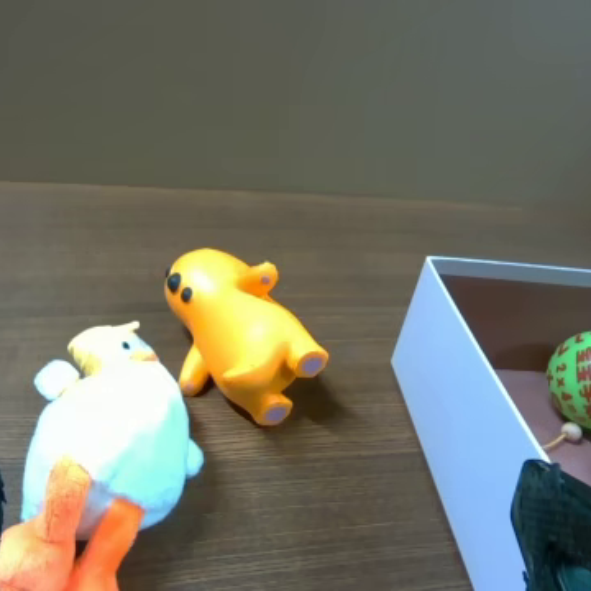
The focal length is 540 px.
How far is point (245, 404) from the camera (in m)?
0.318
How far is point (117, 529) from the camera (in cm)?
22.1
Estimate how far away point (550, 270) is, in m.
0.348
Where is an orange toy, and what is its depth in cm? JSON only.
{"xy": [253, 350], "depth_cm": 30.6}
